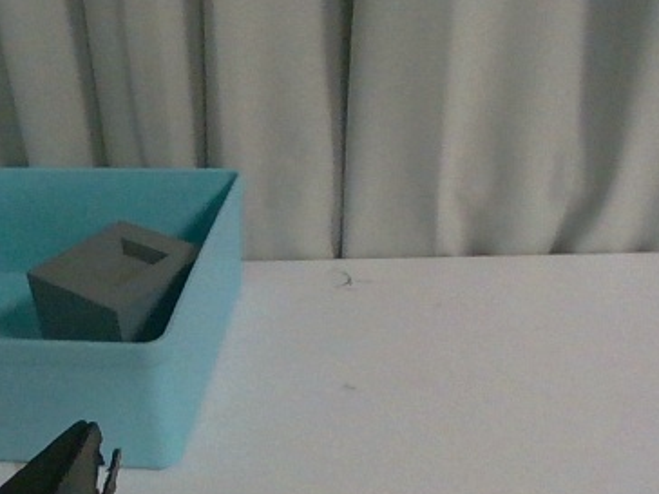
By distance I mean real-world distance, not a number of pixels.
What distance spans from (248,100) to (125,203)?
136 millimetres

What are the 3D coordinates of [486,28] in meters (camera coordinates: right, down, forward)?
(0.116, -0.163, 0.545)

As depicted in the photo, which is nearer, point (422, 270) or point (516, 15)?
point (516, 15)

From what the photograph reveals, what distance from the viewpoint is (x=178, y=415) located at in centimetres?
42.4

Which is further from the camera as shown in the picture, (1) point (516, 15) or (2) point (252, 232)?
(2) point (252, 232)

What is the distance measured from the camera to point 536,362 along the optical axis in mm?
525

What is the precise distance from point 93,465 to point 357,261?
21.99 inches

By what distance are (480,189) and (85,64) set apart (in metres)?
0.344

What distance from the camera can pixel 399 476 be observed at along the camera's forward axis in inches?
16.98

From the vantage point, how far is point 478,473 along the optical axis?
434mm

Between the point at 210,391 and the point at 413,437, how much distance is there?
14.3cm

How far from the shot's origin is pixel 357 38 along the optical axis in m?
0.539

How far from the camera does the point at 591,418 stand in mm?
474

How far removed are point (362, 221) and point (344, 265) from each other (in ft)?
0.140

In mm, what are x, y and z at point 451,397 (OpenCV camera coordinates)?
(83, 103, 494)

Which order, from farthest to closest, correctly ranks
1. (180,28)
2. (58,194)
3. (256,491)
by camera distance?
(58,194), (180,28), (256,491)

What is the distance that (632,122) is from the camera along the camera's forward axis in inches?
22.93

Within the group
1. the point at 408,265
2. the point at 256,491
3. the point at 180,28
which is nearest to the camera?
the point at 256,491

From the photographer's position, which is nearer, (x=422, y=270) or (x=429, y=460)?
(x=429, y=460)

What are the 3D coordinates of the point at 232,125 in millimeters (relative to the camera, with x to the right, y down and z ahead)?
(-77, -96, 574)

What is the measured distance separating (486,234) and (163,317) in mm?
311

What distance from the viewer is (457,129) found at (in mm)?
583

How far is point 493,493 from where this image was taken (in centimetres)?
42.0
